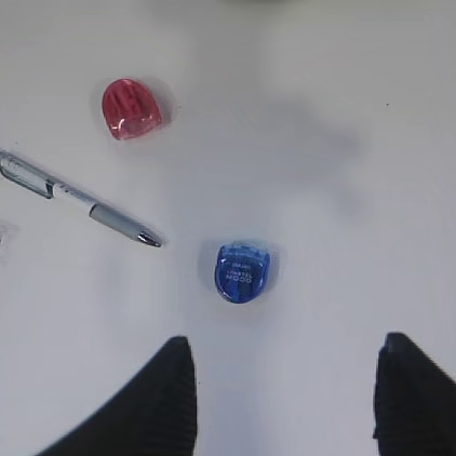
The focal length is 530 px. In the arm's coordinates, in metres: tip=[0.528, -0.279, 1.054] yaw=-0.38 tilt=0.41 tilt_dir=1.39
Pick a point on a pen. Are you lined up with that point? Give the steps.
Pen: at (15, 168)
Going straight down, the gripper lands at: (307, 263)
Error right in the picture ≈ -0.216 m
Error up in the picture ≈ 0.071 m
Picture right, in the arm's axes = (cos(yaw), sin(yaw)) = (cos(-0.38), sin(-0.38)) = (0.929, -0.371)
Picture up, in the arm's axes = (-sin(yaw), cos(yaw)) = (0.371, 0.929)
Move = error right × picture right + error up × picture up = -0.216 × (0.929, -0.371) + 0.071 × (0.371, 0.929) = (-0.174, 0.146) m
Target = tip + move = (0.528, -0.279) + (-0.174, 0.146) = (0.354, -0.133) m
Length of the move = √((-0.174)² + 0.146²) = 0.227 m
Lined up (within 0.02 m)? 0.227 ≥ 0.02, so no
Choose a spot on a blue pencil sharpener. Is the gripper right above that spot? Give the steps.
Blue pencil sharpener: at (243, 264)
Going straight down, the gripper lands at: (307, 263)
Error right in the picture ≈ -0.044 m
Error up in the picture ≈ 0.001 m
Picture right, in the arm's axes = (cos(yaw), sin(yaw)) = (cos(-0.38), sin(-0.38)) = (0.929, -0.371)
Picture up, in the arm's axes = (-sin(yaw), cos(yaw)) = (0.371, 0.929)
Move = error right × picture right + error up × picture up = -0.044 × (0.929, -0.371) + 0.001 × (0.371, 0.929) = (-0.041, 0.017) m
Target = tip + move = (0.528, -0.279) + (-0.041, 0.017) = (0.487, -0.262) m
Length of the move = √((-0.041)² + 0.017²) = 0.044 m
Lined up (within 0.02 m)? 0.044 ≥ 0.02, so no
